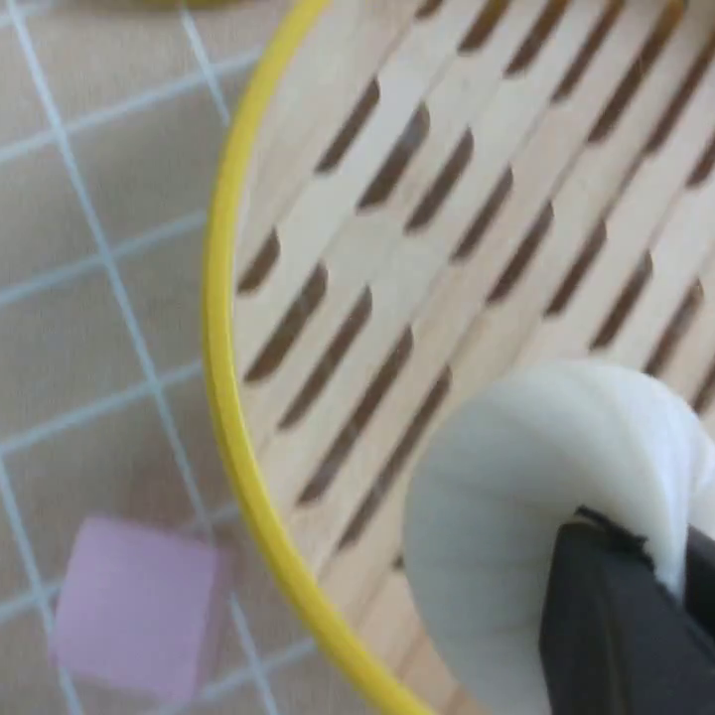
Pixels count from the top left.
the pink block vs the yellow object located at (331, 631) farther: The pink block
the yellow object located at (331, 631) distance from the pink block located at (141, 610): 2.1 in
